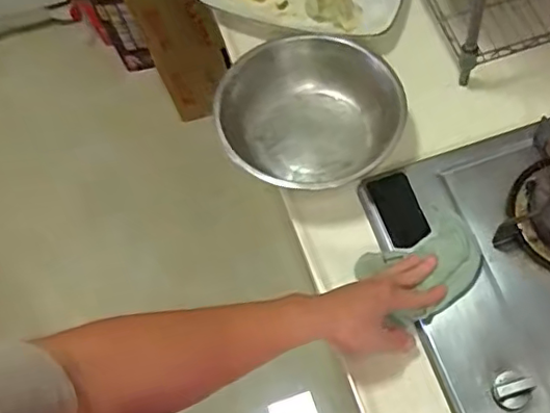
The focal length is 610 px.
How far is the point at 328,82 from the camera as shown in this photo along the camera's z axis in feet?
2.745

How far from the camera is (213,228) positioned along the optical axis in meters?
2.018

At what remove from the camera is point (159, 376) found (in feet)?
1.560

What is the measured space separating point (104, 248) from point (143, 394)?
1752mm

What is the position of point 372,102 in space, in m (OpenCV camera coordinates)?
(0.134, -0.139, 0.816)

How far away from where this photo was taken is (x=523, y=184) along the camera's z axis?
726mm

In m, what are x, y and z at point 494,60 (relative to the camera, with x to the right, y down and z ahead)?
(0.299, -0.198, 0.801)

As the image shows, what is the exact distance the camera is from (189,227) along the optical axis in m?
2.033

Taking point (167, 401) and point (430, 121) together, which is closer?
point (167, 401)

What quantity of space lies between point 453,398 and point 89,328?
0.393m

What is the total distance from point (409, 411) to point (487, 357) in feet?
0.373

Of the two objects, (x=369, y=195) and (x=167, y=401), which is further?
(x=369, y=195)

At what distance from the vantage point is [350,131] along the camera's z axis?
826 millimetres

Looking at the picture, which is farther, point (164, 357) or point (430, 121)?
point (430, 121)

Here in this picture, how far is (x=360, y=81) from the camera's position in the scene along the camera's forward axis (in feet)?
2.699

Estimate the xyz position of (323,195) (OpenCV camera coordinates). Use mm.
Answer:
(65, -13, 774)

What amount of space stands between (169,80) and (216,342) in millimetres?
1365

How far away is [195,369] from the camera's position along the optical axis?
486mm

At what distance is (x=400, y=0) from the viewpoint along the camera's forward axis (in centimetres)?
89.2

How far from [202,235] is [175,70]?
55.5cm

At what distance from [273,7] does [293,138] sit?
0.723 ft
